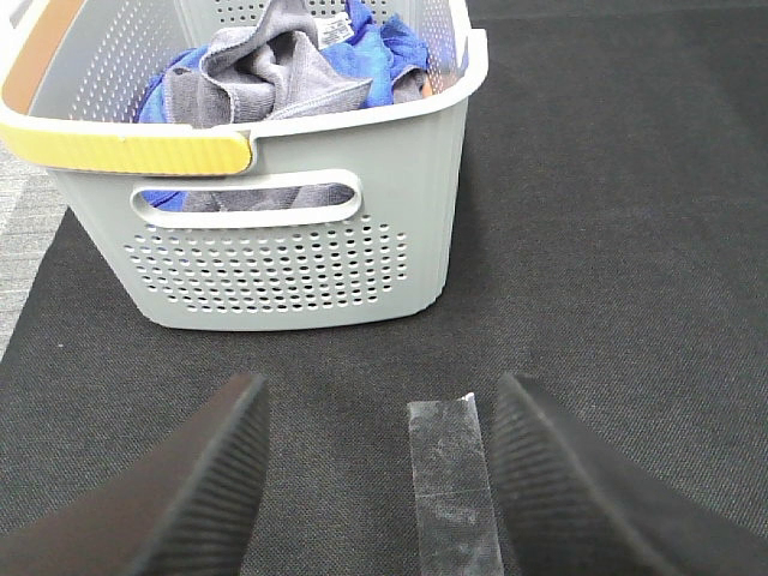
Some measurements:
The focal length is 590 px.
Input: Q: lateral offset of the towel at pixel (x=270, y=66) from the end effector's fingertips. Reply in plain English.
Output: 70 mm to the left, roughly.
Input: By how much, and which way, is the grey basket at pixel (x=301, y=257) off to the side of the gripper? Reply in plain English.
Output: Estimate: 45 mm to the left.
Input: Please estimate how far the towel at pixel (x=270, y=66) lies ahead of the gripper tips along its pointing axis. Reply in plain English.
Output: The towel at pixel (x=270, y=66): 322 mm.
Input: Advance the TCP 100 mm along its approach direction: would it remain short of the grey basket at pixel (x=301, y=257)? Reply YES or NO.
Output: YES
